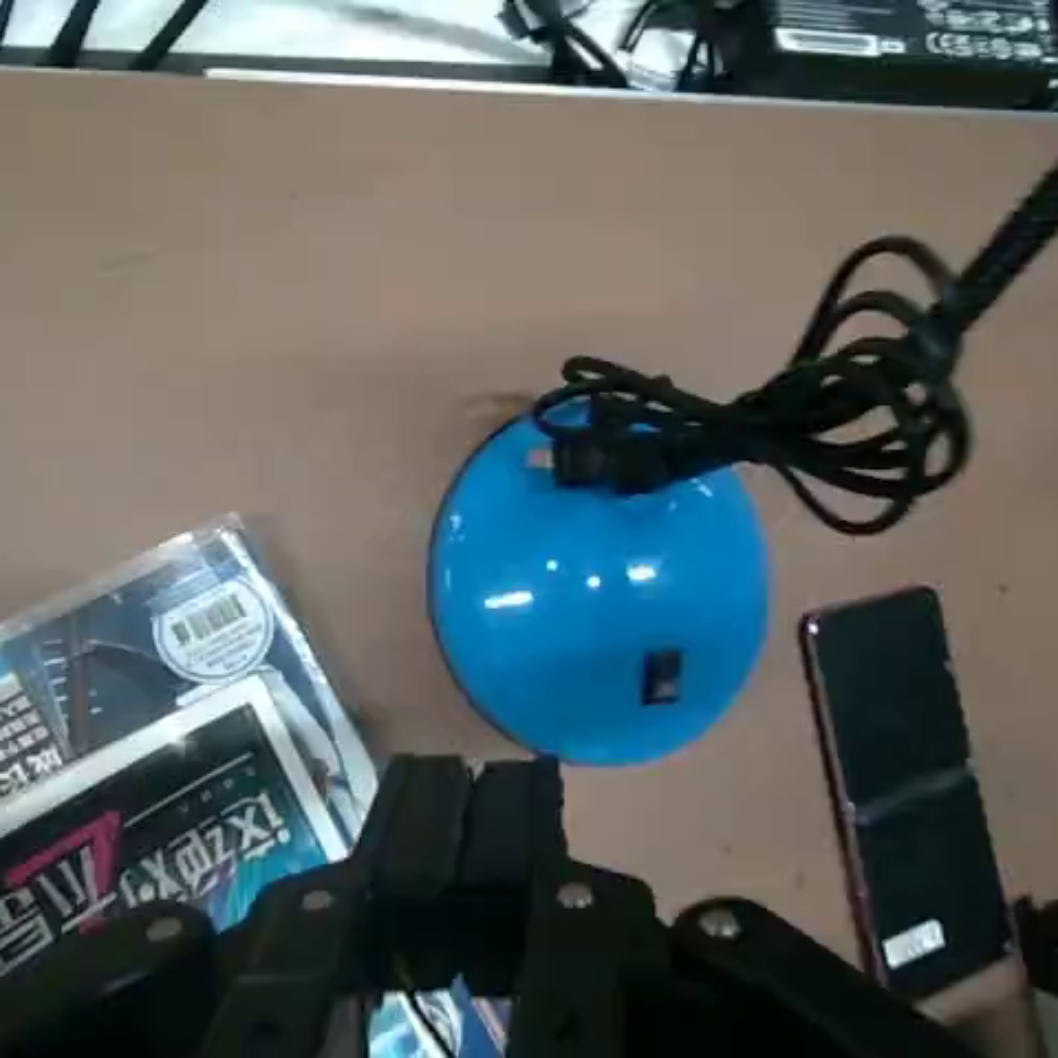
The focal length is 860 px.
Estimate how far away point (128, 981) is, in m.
0.09
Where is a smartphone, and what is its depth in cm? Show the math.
Pixel: (920, 854)
Edge pixels: (860, 599), (947, 986)
Span in the image = √((947 - 860)² + (986 - 599)²) = 397 px
Real span ≈ 17.0 cm
Depth = focal length · real span / span in the image = 860 · 17.0 / 397 = 36.8 cm
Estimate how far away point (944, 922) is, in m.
0.37
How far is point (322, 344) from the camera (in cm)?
30.0
